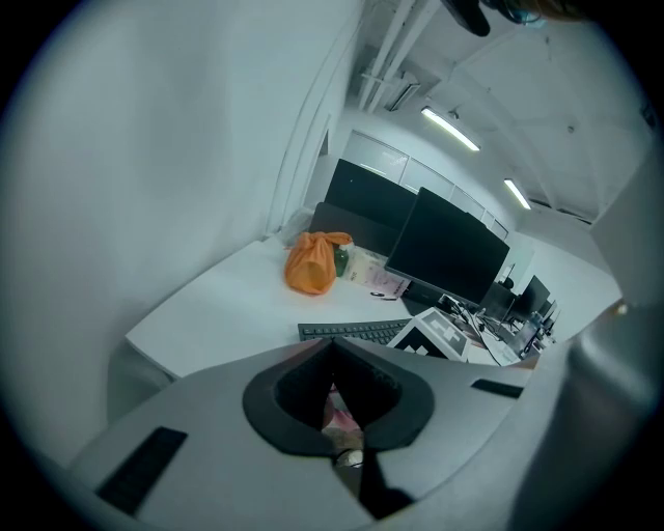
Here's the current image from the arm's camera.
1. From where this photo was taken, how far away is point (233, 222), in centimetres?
Roughly 48.7cm from the viewpoint.
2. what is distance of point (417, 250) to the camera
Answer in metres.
Depth: 0.521m.
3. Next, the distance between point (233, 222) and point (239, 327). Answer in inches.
Approximately 14.9in.
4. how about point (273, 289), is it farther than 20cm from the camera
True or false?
True.
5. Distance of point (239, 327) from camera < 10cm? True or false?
False.
